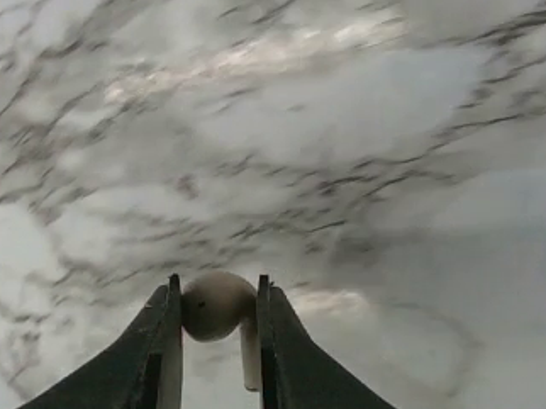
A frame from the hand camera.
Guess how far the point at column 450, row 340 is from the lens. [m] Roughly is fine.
Close to 0.17 meters.
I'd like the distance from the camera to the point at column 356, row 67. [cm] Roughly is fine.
About 17 centimeters.
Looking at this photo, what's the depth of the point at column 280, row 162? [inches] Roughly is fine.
I'd say 7 inches.
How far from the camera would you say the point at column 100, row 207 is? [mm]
That's 203 millimeters.
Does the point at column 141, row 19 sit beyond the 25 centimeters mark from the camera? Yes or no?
no
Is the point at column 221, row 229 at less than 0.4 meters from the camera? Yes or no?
yes
